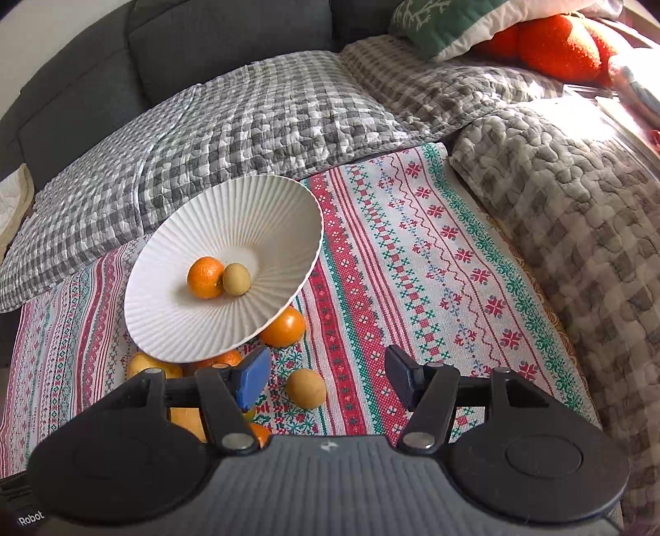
how far apart the spot at (186, 501) and the spot at (180, 389)
Use cm. Round it. Leave out the unit. Answer: 5
The spot at (123, 137) to the spot at (175, 352), how far, in cm? Round it. Leave out the unit. Answer: 65
Who's closer to the camera, the spot at (175, 352) or the spot at (470, 409)? Answer: spot at (470, 409)
Between the spot at (427, 32) and the spot at (186, 501), which is at greater depth? Answer: spot at (427, 32)
What distance separates the spot at (388, 417) from the camera, in cm? Round it. Leave out the unit. Answer: 18
Distance from the spot at (388, 417) to the spot at (427, 32), in cm? Round it. Leave out the unit. Answer: 46
